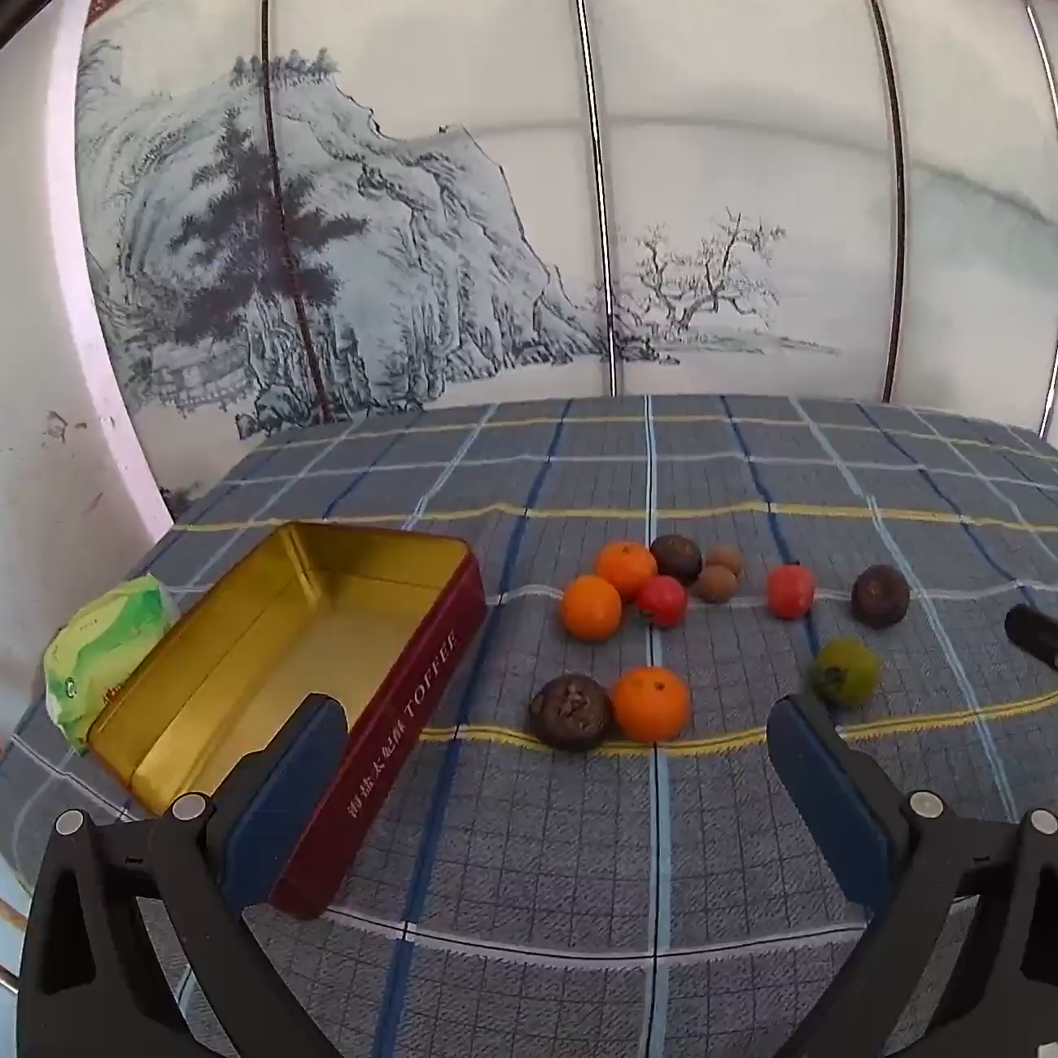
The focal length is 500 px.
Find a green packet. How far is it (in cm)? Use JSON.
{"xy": [146, 611], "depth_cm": 25.9}
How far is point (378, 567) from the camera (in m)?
0.344
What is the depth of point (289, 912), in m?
0.150
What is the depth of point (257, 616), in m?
0.324
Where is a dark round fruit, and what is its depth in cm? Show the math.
Position in the image: (570, 714)
Edge pixels: (543, 742), (601, 685)
Size in pixels = √((601 − 543)² + (742 − 685)²) = 81 px
Actual size ≈ 3.8 cm
Depth = focal length × actual size / size in pixels = 500 × 3.8 / 81 = 23.5 cm
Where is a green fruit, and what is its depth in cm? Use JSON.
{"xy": [846, 670], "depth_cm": 21.2}
